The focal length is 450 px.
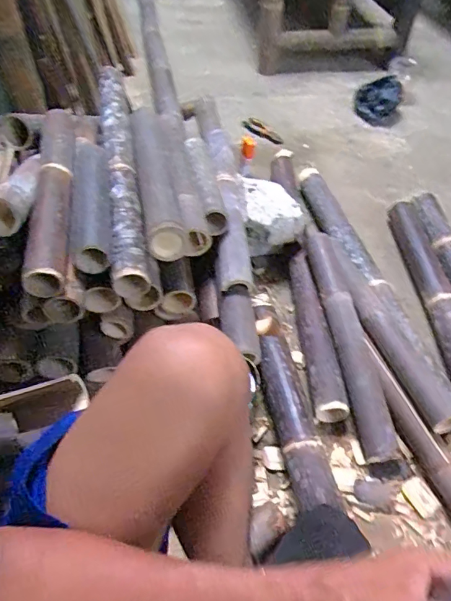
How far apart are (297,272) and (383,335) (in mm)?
245

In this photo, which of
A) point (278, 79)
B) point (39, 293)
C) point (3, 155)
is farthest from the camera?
point (278, 79)

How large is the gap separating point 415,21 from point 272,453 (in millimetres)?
1801

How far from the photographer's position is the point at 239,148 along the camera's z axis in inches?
52.50

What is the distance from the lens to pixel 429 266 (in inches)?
42.44

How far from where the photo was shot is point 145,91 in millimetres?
1704

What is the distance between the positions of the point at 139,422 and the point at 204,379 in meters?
0.071

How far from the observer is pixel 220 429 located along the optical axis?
397 millimetres

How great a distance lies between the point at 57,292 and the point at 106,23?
1608 mm

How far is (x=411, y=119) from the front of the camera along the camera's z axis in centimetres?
148.0

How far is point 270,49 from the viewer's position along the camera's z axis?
168.6 centimetres

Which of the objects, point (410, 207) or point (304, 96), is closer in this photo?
point (410, 207)

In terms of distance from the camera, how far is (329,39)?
1607 millimetres

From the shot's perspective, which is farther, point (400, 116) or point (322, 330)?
point (400, 116)

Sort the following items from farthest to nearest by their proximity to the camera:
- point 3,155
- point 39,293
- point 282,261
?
point 282,261, point 3,155, point 39,293

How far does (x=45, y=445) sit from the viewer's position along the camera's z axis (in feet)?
1.295

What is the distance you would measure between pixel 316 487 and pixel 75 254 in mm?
530

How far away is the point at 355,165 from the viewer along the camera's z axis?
4.546 ft

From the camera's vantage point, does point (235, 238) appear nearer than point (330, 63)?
Yes

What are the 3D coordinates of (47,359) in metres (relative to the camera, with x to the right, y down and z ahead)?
(-0.352, 0.117, 0.891)

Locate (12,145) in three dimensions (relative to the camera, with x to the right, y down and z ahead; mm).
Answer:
(-455, -331, 962)

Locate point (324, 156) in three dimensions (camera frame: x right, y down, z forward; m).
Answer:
(0.308, -0.446, 1.398)

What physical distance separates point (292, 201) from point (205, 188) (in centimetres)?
23.7
